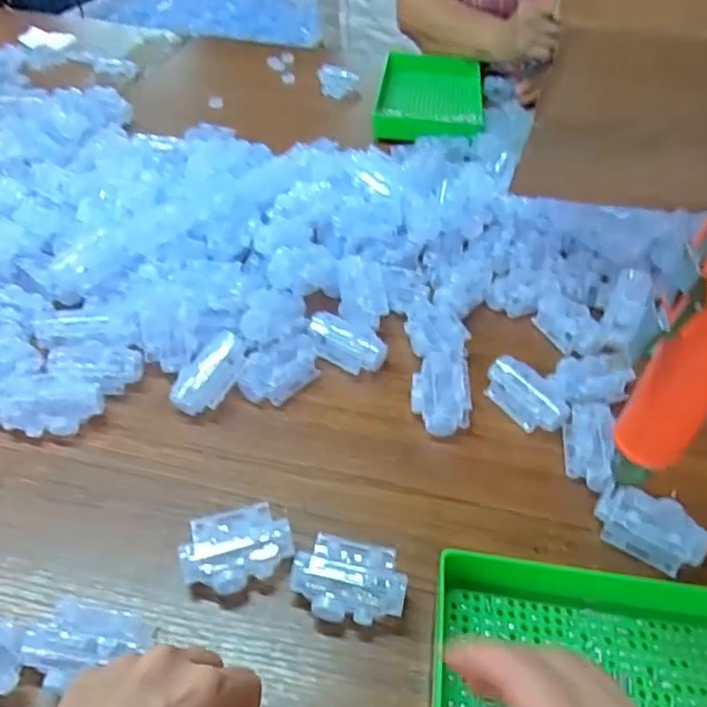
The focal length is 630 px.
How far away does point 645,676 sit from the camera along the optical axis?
357 millimetres

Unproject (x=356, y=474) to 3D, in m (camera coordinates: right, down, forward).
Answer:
(0.002, 0.090, 0.467)

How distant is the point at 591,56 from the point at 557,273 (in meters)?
0.210

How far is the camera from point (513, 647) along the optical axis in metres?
0.239

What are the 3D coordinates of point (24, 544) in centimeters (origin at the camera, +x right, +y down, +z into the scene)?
(-21.3, 12.4, 40.9)

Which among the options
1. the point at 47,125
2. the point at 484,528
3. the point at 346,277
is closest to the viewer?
the point at 484,528

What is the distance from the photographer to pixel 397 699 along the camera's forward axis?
354 millimetres

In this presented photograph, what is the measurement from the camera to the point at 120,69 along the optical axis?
0.952 meters

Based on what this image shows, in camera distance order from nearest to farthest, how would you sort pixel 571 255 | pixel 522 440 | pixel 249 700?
1. pixel 249 700
2. pixel 522 440
3. pixel 571 255

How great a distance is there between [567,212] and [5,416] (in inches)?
21.34

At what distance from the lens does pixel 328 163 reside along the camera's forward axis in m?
0.668

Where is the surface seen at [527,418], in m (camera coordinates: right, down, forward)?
(0.139, 0.052, 0.504)

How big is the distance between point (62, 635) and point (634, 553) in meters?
0.358

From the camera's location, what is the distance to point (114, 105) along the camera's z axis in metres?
0.805

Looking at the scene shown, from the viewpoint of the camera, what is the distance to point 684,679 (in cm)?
35.7

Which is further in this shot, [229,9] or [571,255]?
[229,9]

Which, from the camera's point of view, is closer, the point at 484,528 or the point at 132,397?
the point at 484,528

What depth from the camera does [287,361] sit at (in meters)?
0.504

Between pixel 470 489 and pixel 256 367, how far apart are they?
0.190m

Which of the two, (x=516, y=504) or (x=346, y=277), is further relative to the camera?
(x=346, y=277)

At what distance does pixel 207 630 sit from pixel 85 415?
19.0cm

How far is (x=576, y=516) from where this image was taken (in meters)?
0.444

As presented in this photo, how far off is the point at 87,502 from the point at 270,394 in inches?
5.99
